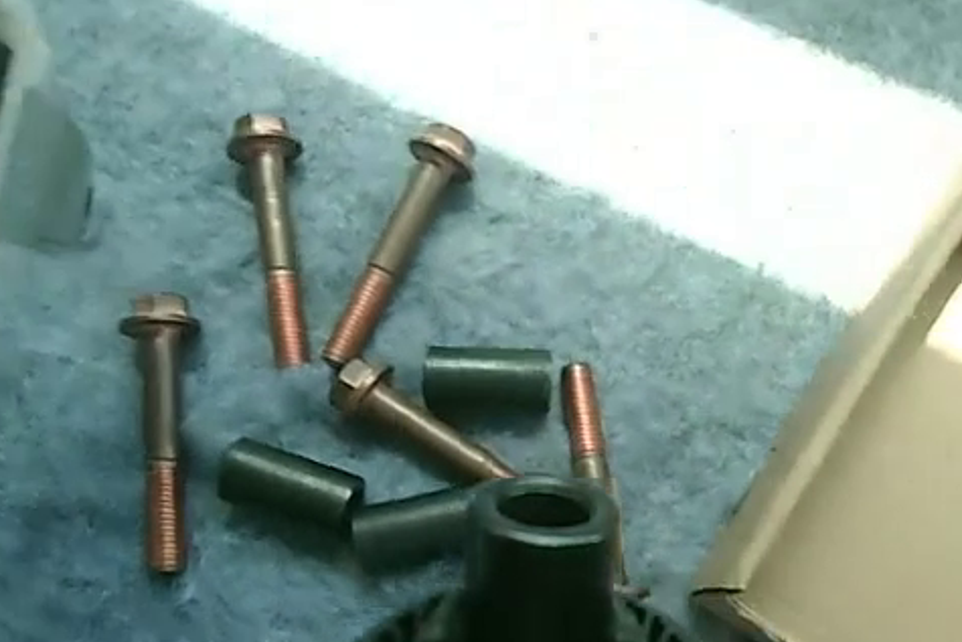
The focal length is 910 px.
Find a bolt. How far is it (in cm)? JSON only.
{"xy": [442, 150], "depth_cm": 25.7}
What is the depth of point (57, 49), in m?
0.274
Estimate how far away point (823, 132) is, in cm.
28.4
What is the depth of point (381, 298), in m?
0.258
